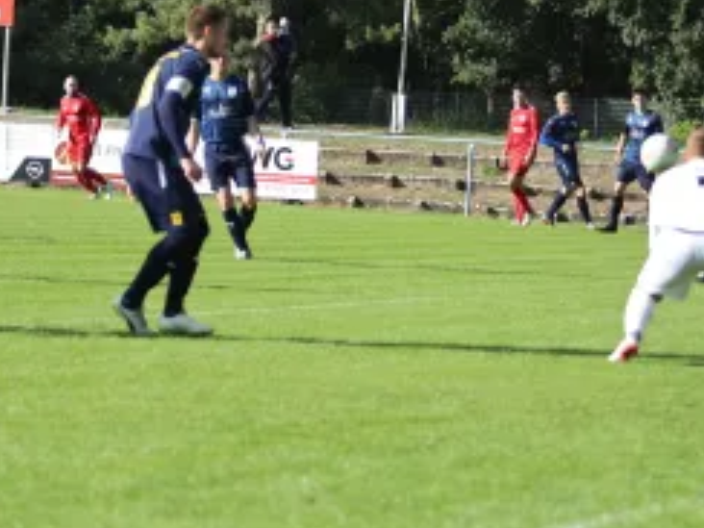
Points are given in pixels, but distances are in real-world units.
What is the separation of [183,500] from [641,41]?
64.7 metres

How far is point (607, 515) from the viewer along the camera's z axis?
7.73m

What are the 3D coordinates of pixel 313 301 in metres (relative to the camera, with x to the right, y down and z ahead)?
(-0.28, 0.27, 17.11)

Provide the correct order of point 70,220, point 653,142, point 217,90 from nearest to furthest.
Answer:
point 653,142 < point 217,90 < point 70,220

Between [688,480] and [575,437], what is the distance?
3.66 feet

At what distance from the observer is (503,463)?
8817 millimetres

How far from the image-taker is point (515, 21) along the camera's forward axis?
73.9 metres

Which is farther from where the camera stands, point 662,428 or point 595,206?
point 595,206

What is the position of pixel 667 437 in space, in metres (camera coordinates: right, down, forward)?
(1.31, 0.71, 9.80)

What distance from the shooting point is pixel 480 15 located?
73.6 meters

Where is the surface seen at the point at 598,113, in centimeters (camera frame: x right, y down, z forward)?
(712, -433, 6780)

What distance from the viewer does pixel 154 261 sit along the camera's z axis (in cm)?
1359

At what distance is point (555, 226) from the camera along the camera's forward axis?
3357 centimetres

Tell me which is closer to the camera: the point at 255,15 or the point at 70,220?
the point at 70,220

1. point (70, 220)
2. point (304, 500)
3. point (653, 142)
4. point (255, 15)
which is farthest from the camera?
point (255, 15)

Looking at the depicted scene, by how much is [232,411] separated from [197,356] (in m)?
2.42

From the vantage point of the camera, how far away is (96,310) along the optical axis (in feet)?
51.1

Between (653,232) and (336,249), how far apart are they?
38.1 ft

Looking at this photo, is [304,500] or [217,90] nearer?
[304,500]

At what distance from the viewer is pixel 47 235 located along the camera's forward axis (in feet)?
81.5

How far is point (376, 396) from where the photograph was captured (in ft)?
35.8

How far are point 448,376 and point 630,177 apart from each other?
835 inches

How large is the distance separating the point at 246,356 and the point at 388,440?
342 cm
